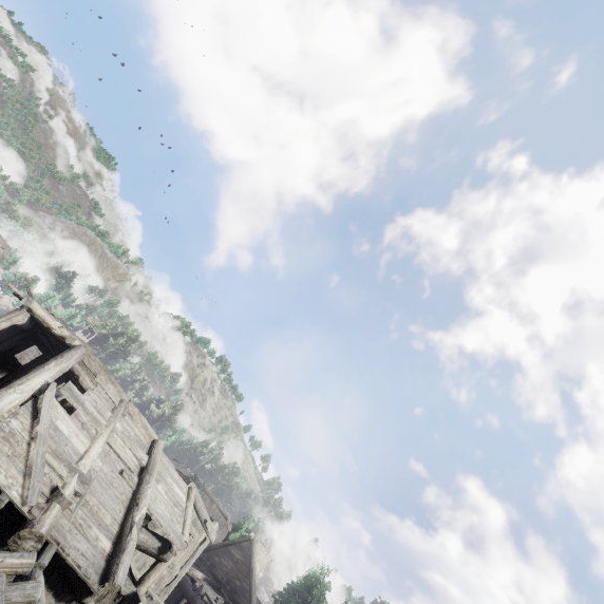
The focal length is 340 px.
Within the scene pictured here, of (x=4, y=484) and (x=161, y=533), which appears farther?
(x=161, y=533)

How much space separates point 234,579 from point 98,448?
1629 cm

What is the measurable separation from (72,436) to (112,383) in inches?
136

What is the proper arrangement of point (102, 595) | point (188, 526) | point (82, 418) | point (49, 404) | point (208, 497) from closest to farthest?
point (102, 595) < point (49, 404) < point (82, 418) < point (188, 526) < point (208, 497)

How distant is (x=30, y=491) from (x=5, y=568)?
137 inches

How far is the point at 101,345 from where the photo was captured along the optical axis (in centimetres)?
7918

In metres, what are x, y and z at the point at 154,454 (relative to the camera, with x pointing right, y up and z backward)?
(-5.32, -5.51, -12.29)

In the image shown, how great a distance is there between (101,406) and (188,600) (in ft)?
45.1

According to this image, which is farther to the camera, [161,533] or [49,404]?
[161,533]

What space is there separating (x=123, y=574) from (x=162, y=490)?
4227mm

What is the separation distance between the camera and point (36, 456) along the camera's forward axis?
7.73 metres

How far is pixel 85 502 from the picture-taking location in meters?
8.49

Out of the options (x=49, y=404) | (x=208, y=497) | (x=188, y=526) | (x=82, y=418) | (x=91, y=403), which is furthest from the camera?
(x=208, y=497)

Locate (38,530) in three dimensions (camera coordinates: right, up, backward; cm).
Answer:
(-521, -452, -676)

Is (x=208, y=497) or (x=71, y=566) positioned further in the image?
(x=208, y=497)

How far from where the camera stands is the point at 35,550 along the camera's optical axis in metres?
6.75

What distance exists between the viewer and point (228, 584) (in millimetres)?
20413

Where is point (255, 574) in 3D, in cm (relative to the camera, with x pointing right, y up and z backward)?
(-278, -1603, -2018)

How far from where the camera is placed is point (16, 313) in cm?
1148

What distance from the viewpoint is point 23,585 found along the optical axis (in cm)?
402

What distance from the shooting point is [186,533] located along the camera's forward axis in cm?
1178

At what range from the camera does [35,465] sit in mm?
7584

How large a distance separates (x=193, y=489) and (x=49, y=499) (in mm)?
7152
